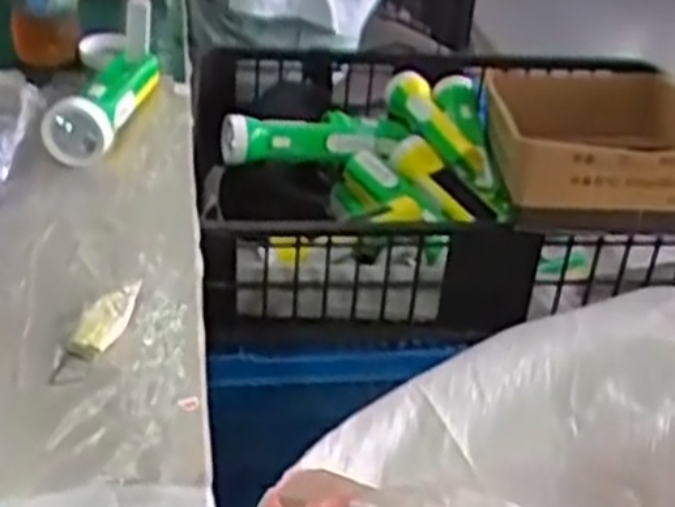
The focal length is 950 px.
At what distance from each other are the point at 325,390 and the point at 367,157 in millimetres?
275

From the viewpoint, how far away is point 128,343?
1.947 feet

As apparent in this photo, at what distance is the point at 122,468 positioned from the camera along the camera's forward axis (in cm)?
51.9

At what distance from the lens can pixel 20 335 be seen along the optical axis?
0.583m

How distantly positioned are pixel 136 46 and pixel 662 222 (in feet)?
1.602

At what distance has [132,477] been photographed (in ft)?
1.685

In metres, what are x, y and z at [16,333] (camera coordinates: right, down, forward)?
(-0.198, 0.049, 0.584)

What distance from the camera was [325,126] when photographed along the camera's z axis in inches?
40.41

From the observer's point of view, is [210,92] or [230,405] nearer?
[230,405]

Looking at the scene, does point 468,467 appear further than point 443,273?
No

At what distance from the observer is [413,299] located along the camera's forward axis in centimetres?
91.2

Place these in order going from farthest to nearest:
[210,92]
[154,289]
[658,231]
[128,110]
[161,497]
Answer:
1. [210,92]
2. [658,231]
3. [128,110]
4. [154,289]
5. [161,497]

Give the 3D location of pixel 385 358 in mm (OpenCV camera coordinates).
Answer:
(46, 100, 909)

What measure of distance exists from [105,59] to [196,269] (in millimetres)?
305

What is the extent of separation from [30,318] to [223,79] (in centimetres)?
47.5

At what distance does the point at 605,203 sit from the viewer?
2.709 feet

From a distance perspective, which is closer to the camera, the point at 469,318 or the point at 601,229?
the point at 601,229

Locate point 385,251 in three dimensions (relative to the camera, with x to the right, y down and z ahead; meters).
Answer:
(0.044, -0.002, 0.867)

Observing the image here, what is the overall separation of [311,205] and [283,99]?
209 millimetres

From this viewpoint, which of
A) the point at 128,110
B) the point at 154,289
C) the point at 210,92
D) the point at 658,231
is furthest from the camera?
the point at 210,92

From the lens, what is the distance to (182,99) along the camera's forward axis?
86.3 cm

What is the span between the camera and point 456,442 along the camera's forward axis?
0.664 metres

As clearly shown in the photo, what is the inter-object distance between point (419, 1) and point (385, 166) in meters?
0.741
